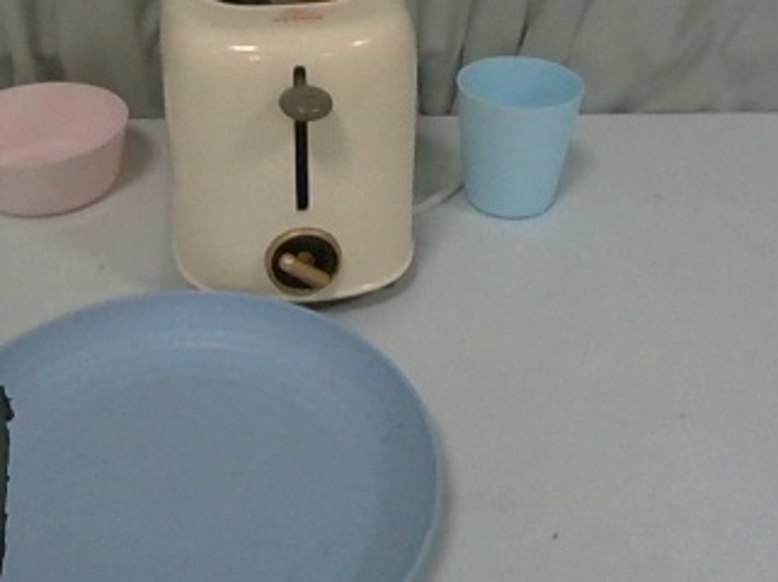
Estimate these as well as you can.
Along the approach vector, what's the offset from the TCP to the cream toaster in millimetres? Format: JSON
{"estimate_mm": 337}
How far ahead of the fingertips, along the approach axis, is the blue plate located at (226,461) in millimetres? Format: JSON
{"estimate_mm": 236}
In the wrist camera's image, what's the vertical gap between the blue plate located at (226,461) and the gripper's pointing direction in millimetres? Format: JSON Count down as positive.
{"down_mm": 259}
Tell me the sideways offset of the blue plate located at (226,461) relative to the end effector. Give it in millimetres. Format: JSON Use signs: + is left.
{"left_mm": 35}
